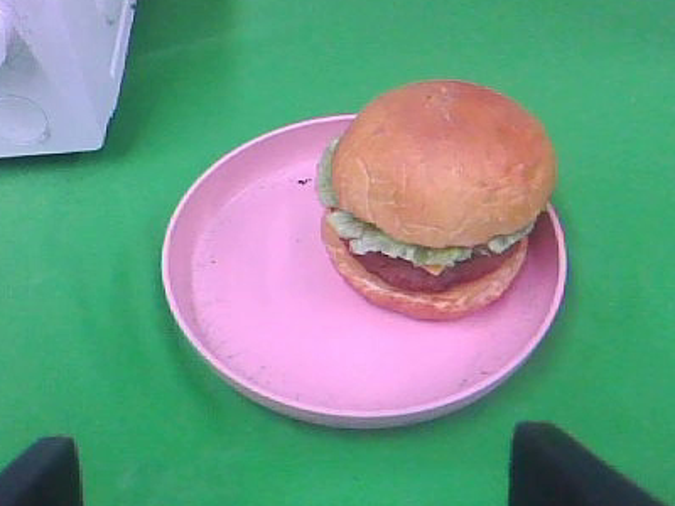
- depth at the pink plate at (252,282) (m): 0.454
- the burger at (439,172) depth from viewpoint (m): 0.370
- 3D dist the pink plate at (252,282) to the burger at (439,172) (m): 0.133
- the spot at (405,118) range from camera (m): 0.385
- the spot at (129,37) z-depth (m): 0.603
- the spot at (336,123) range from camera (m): 0.503
